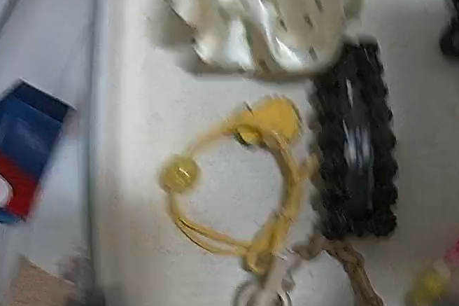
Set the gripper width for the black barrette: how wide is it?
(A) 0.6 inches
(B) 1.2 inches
B

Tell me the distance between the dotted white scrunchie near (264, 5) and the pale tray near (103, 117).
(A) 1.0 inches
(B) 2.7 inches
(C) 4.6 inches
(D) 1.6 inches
B

